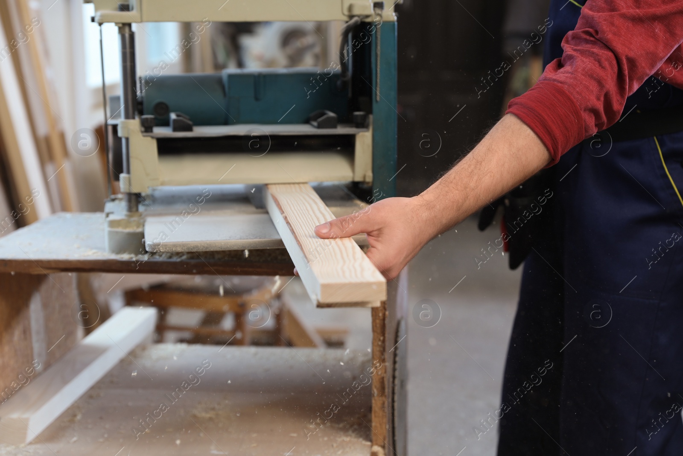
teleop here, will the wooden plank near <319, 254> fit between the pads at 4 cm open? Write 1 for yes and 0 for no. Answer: 0
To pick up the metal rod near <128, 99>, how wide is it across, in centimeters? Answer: 2.3 cm
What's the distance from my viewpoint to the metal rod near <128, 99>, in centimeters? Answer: 132.8 cm
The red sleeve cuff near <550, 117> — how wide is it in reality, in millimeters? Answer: 91 mm
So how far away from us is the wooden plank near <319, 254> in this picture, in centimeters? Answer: 102.6 cm
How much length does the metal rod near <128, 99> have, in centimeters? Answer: 28.7 cm
